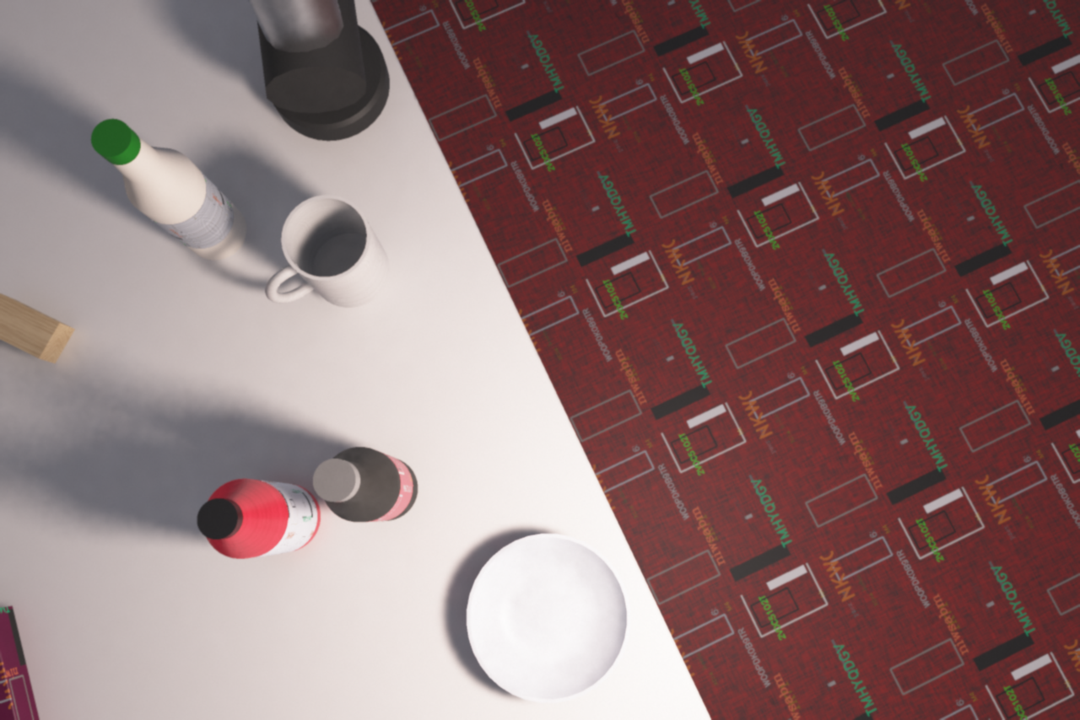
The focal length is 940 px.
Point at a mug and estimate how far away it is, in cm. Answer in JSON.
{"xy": [331, 251], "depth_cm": 91.5}
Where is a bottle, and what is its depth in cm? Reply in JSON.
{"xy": [259, 518], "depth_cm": 72.0}
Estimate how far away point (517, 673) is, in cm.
83.9
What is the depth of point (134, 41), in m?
0.954
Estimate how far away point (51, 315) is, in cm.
90.7
